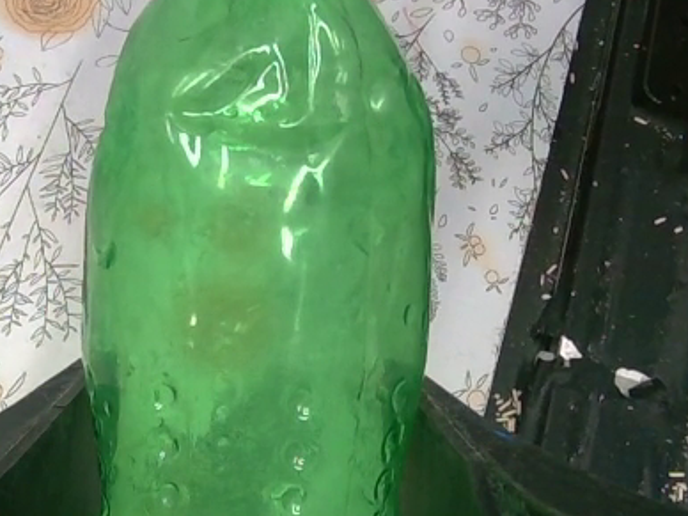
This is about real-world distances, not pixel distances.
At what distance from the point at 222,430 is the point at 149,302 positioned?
0.83 inches

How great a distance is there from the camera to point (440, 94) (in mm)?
323

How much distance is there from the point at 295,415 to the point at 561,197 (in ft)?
0.820

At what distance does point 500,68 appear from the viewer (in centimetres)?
33.4

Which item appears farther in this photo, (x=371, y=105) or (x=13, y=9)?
(x=13, y=9)

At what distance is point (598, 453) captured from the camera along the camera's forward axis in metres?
0.280

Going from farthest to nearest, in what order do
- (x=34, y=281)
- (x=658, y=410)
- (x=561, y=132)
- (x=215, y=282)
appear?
(x=561, y=132), (x=658, y=410), (x=34, y=281), (x=215, y=282)

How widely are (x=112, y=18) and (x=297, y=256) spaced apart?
0.255 m

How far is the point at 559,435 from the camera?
0.281 meters

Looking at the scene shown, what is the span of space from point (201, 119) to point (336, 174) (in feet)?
0.068

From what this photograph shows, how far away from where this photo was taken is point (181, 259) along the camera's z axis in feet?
0.314

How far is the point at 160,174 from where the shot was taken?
0.097m

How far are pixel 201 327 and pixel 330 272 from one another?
2.0 centimetres

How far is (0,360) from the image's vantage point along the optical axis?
24.5cm

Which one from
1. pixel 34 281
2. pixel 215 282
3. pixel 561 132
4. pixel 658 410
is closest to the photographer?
pixel 215 282

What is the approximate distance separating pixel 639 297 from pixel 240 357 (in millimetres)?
253

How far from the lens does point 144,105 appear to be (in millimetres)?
100

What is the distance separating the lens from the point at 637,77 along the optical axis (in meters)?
0.348

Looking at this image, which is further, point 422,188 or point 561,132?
point 561,132

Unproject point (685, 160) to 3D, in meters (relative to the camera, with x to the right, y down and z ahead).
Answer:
(0.153, -0.044, 0.337)

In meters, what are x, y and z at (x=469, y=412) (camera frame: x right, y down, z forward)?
(0.020, 0.025, 0.114)

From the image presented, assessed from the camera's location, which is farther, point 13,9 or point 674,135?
point 674,135

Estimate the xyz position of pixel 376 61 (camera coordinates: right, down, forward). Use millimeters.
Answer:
(5, -29, 107)
